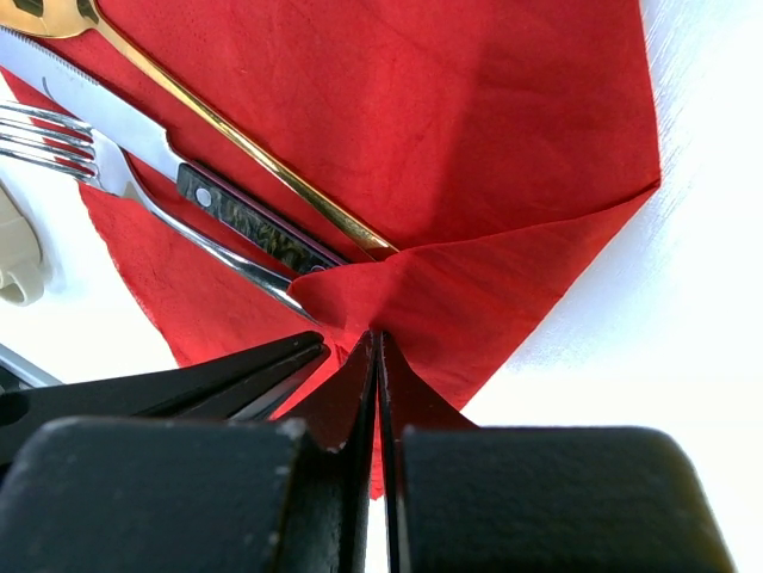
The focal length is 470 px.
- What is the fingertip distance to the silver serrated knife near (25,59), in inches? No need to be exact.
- 6 in away.
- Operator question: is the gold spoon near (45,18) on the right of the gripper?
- no
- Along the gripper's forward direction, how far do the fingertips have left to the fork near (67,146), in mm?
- Estimated 66 mm.
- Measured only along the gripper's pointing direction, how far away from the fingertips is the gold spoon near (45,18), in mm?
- Around 66 mm forward.
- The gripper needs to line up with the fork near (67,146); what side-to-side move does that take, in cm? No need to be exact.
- From here, 11 cm to the left.
